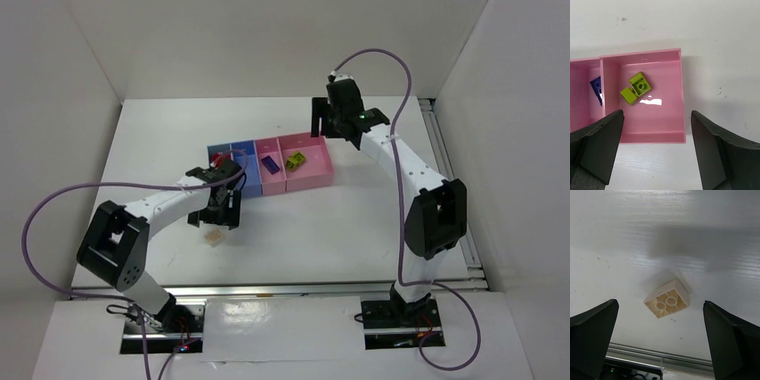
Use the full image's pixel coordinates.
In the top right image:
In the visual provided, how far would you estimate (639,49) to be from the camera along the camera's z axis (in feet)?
1.15

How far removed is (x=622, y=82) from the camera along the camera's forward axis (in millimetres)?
354

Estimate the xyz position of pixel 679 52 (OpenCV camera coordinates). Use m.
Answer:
(0.025, -0.075, 0.272)

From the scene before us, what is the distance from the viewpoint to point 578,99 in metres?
0.32

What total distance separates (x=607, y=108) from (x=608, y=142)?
0.664 ft

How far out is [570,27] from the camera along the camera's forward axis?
37.0 cm

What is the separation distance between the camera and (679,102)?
34.0 centimetres

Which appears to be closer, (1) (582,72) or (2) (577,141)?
(2) (577,141)

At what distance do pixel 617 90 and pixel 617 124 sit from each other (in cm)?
22.6

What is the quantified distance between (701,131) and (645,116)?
0.825 ft

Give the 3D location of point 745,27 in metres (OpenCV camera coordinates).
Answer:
(0.170, -0.142, 0.327)

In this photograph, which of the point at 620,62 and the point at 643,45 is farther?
the point at 643,45

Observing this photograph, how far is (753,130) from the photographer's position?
327 millimetres

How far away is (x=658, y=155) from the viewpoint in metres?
0.35

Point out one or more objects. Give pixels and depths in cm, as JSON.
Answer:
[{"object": "dark purple lego", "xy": [597, 89], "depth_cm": 34.9}, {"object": "wider pink container", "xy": [651, 123], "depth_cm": 34.7}]

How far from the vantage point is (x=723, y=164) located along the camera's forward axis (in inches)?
2.76

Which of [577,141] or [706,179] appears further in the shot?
[706,179]

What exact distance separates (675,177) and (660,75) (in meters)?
0.23
